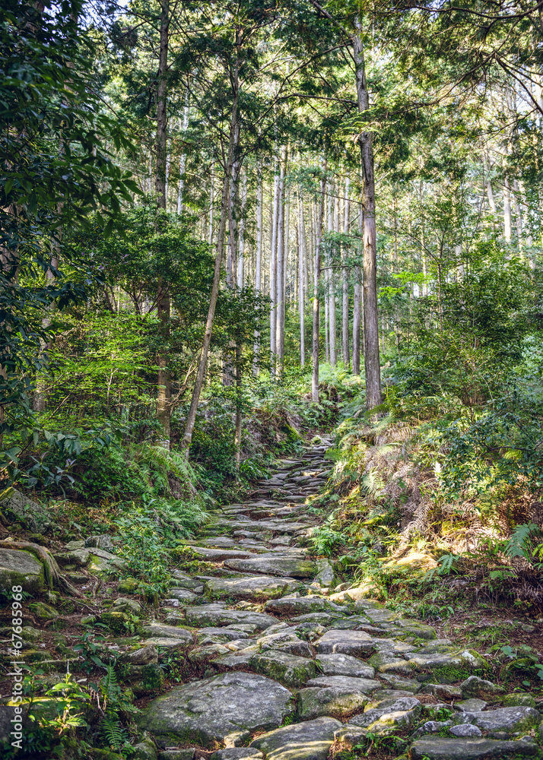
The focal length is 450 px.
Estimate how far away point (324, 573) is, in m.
5.79
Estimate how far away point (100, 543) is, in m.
5.14
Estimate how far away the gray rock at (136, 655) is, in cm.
327.3
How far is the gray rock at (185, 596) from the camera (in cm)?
502.3
